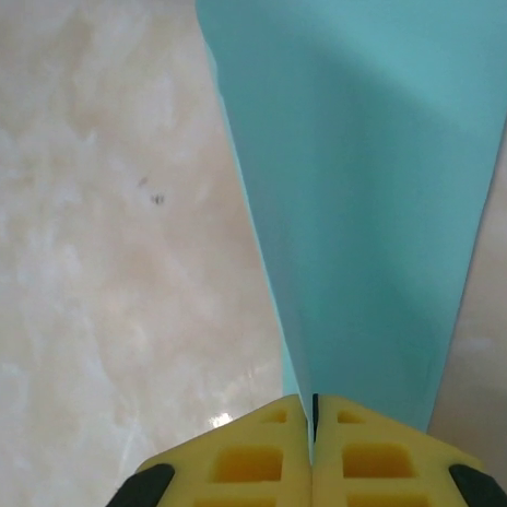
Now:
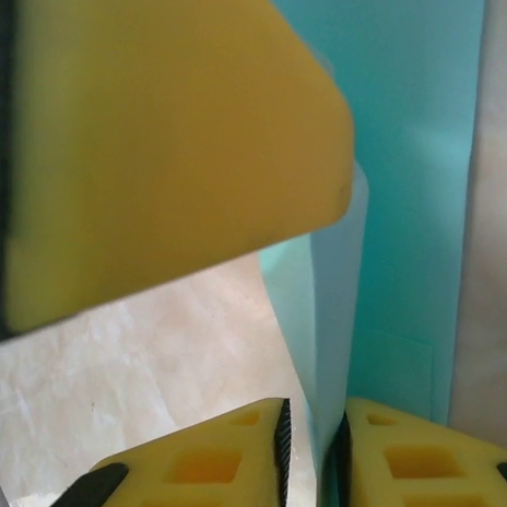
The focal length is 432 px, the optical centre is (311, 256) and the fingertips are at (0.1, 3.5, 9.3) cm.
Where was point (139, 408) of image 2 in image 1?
[64, 362]
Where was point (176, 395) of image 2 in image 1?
[120, 352]
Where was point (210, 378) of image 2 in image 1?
[166, 338]
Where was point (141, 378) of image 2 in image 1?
[75, 329]
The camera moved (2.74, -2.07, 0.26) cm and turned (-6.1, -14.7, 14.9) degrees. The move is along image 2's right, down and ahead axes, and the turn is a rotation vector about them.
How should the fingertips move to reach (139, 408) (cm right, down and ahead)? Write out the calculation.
In image 1: (64, 362)
Lens distortion: small
Corrected for the turn = (64, 362) rotated by (6.1, 14.7, -14.9) degrees = (222, 346)
Disparity in x = 222 − 139 = 83 px
Pixels from centre = 222 − 311 = -89 px
Depth = (focal length × move right − pixels from centre × move ahead) / disparity = (432 × 2.74 − (-89) × 0.26) / 83 = (1183.68 − (-23.14)) / 83 = 1206.82 / 83 = 14.5 cm
Right of the camera = (x − centre x) × depth / focal length = (139 − 311) × 14.5 / 432 = -5.8 cm
Down from the camera = (y − centre y) × depth / focal length = (408 − 256) × 14.5 / 432 = 5.1 cm
From the fingertips = (right, down, depth) − fingertips = (-5.8, 5.1, 14.5) − (0.1, 3.5, 9.3) = (-5.9, 1.6, 5.2) cm
Between the fingers? no
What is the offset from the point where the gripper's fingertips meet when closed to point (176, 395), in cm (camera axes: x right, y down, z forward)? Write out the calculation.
In image 1: (120, 352)
Lens distortion: small
Corrected for the turn = (120, 352) rotated by (6.1, 14.7, -14.9) degrees = (265, 328)
Disparity in x = 265 − 176 = 89 px
Pixels from centre = 265 − 311 = -46 px
Depth = (focal length × move right − pixels from centre × move ahead) / disparity = (432 × 2.74 − (-46) × 0.26) / 89 = (1183.68 − (-11.96)) / 89 = 1195.64 / 89 = 13.4 cm
Right of the camera = (x − centre x) × depth / focal length = (176 − 311) × 13.4 / 432 = -4.2 cm
Down from the camera = (y − centre y) × depth / focal length = (395 − 256) × 13.4 / 432 = 4.3 cm
From the fingertips = (right, down, depth) − fingertips = (-4.2, 4.3, 13.4) − (0.1, 3.5, 9.3) = (-4.3, 0.8, 4.1) cm
Between the fingers? no
